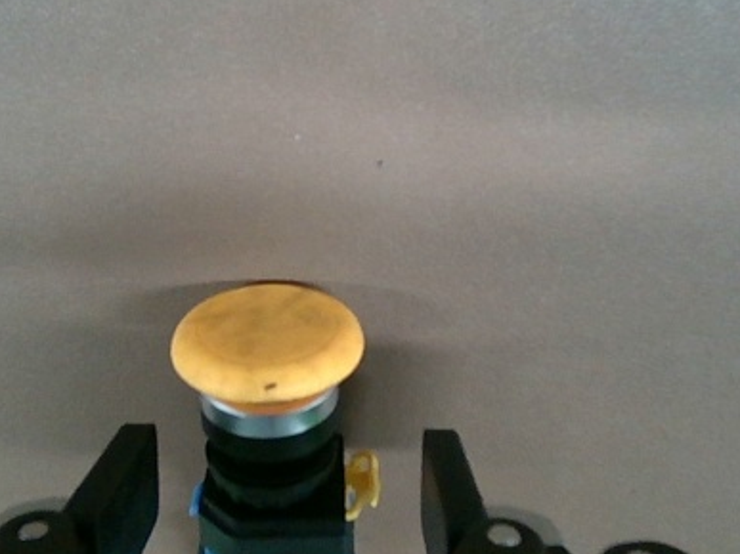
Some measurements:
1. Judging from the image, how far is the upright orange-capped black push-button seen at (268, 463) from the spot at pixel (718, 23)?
Measured in 3D, the distance from the upright orange-capped black push-button seen at (268, 463) to the spot at pixel (718, 23) is 129 mm.
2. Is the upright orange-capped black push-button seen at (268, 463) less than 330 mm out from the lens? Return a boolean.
true
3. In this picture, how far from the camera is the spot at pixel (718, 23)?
The camera is separated from the spot at pixel (718, 23) by 149 mm.
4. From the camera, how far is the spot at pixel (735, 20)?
The camera is separated from the spot at pixel (735, 20) by 148 mm.
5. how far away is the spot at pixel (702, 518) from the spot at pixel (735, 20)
The Euclidean distance from the spot at pixel (735, 20) to the spot at pixel (702, 518) measures 125 mm.
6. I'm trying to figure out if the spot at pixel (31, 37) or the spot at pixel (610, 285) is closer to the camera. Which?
The nearer to the camera, of the spot at pixel (31, 37) and the spot at pixel (610, 285), is the spot at pixel (31, 37).
